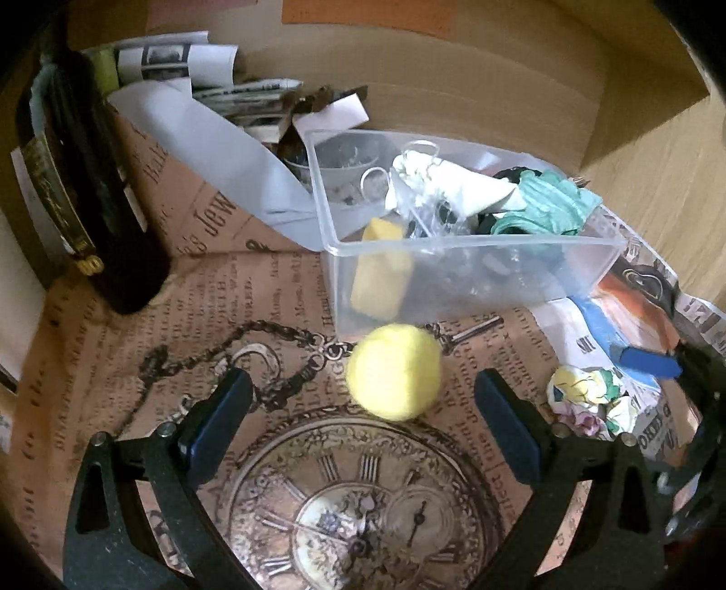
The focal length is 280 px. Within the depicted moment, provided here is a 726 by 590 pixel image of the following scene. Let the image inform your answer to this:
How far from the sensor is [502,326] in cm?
17.7

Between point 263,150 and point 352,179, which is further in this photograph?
point 352,179

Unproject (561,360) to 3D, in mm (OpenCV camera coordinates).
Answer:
(142, 48, 158)

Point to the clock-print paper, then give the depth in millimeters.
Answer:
[282, 454], 113 millimeters

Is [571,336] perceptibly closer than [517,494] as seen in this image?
No

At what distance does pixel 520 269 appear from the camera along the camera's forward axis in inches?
5.91

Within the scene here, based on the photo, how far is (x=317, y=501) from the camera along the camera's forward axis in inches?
3.84

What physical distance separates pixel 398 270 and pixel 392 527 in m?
0.118

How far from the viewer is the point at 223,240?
7.11 inches

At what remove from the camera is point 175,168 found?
0.455ft

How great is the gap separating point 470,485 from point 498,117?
0.431m

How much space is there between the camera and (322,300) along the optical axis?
0.181 meters

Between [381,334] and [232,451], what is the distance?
9.5 cm

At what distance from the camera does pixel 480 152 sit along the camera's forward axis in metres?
0.246

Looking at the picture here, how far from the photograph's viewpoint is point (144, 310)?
0.525 feet

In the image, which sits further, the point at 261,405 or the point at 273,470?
the point at 261,405

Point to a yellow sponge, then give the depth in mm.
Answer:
(381, 272), 122 mm

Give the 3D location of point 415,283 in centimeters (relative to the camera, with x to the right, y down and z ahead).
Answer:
(2.6, -0.5, 13.6)

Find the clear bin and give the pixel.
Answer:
[472,272]
